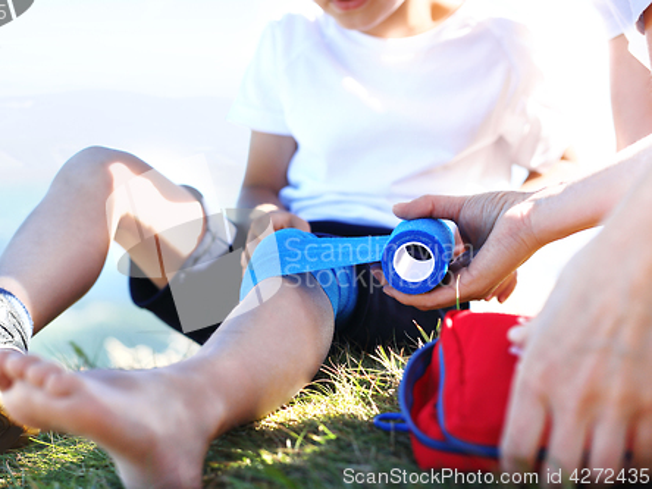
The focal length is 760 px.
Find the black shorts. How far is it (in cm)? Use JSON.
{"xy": [223, 297], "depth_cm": 91.0}
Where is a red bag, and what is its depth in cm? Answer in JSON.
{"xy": [457, 394], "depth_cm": 53.1}
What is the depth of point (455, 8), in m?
0.954
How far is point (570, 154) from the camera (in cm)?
96.6
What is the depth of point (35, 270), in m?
0.775
